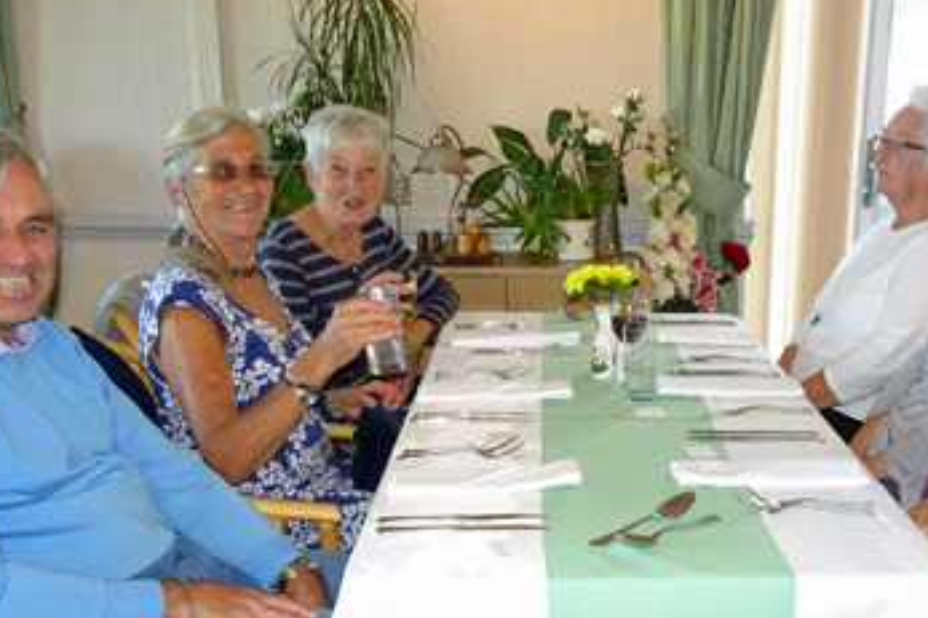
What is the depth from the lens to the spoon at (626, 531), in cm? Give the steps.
Edge pixels: (590, 546), (695, 494)
True size across the view ≈ 15.5 cm
Apparent size = √((695 − 590)² + (546 − 494)²) = 117 px
Focal length ≈ 1100 px
Depth = focal length × true size / apparent size = 1100 × 15.5 / 117 = 145.7 cm
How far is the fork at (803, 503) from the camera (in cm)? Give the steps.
Edge pixels: (749, 502), (874, 509)
True size across the view ≈ 16.7 cm
Apparent size = √((874 − 749)² + (509 − 502)²) = 125 px
Depth = focal length × true size / apparent size = 1100 × 16.7 / 125 = 147.0 cm
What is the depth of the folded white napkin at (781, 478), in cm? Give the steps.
Edge pixels: (672, 478), (869, 475)
True size across the view ≈ 28.0 cm
Apparent size = √((869 − 672)² + (478 − 475)²) = 197 px
Depth = focal length × true size / apparent size = 1100 × 28.0 / 197 = 156.3 cm
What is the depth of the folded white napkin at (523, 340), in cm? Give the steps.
Edge pixels: (450, 343), (579, 339)
True size across the view ≈ 29.3 cm
Apparent size = √((579 − 450)² + (343 − 339)²) = 129 px
Depth = focal length × true size / apparent size = 1100 × 29.3 / 129 = 249.8 cm
